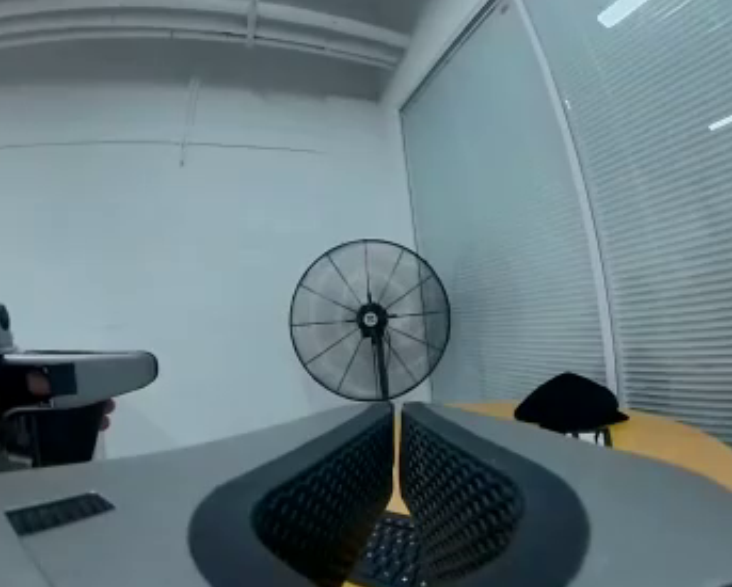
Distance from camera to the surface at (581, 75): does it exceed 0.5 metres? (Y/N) Y
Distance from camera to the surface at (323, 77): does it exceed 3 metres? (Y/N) N
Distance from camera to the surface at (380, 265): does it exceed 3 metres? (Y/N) N
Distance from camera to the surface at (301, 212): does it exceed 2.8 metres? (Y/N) N
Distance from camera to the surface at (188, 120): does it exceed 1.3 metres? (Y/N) Y
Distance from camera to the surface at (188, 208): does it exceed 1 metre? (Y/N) Y
